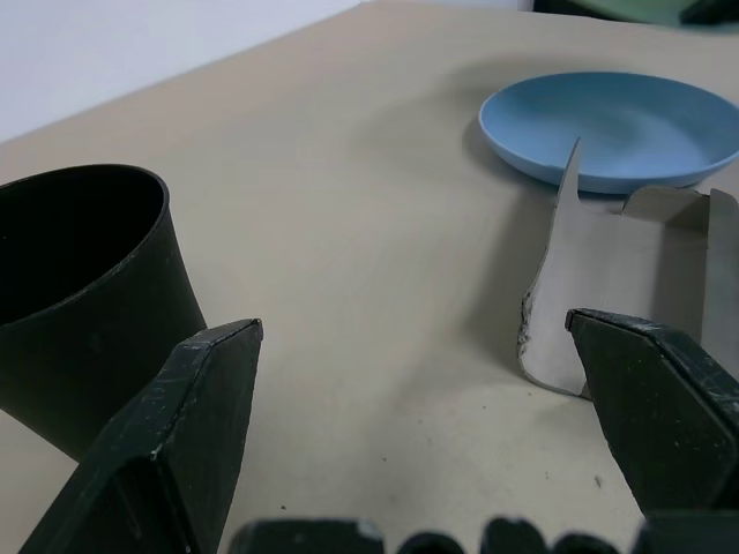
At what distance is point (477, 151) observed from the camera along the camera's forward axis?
0.351 m

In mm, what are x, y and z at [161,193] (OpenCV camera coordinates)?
(-71, -29, 154)

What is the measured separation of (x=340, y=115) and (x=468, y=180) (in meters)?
0.154

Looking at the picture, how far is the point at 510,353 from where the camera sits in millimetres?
218

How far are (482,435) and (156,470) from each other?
160 millimetres

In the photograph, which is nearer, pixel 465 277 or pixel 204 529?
pixel 204 529

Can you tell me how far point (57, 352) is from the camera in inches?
4.96

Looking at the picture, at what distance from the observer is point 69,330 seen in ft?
0.410

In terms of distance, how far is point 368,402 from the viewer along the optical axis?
0.678ft

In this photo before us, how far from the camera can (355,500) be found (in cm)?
17.7

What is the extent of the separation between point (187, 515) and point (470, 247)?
0.234 metres

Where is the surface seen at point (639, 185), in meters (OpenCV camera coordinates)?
(0.166, -0.058, 0.277)

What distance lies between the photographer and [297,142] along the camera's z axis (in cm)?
38.5

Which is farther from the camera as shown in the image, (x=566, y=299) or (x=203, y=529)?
(x=566, y=299)

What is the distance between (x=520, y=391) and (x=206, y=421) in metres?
0.167

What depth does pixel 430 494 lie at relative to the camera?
17.7cm

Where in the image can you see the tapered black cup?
(80, 287)

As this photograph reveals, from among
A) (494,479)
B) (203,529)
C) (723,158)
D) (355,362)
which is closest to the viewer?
(203,529)
